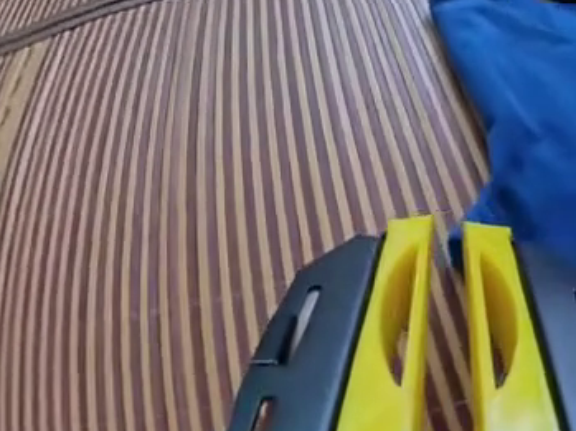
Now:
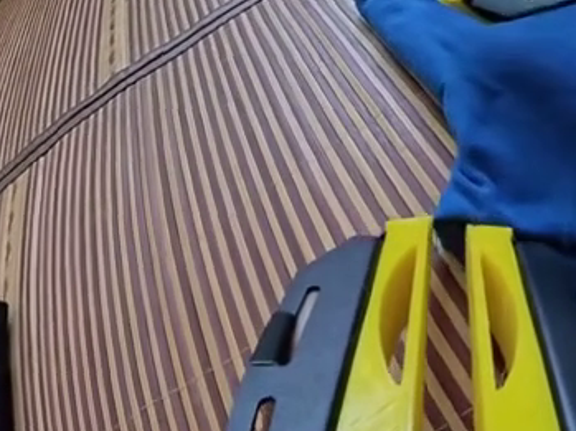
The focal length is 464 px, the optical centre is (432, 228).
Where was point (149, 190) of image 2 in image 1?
[176, 107]
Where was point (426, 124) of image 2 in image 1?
[466, 145]
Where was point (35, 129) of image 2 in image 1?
[68, 1]
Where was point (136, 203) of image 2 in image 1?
[158, 115]
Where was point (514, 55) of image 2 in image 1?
[562, 109]
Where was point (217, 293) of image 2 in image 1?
[222, 231]
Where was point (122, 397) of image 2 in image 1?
[96, 301]
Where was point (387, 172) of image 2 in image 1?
[418, 175]
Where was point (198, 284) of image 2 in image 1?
[205, 217]
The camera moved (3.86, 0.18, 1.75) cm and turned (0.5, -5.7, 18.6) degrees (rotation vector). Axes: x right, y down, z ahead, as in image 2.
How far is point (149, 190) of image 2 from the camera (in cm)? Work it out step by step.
Match in image 1: (176, 107)
Lens distortion: too large to triangulate
Estimated depth ≈ 34.0 cm
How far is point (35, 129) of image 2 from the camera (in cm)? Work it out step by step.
Match in image 1: (68, 1)
Lens distortion: too large to triangulate
Estimated depth ≈ 44.8 cm
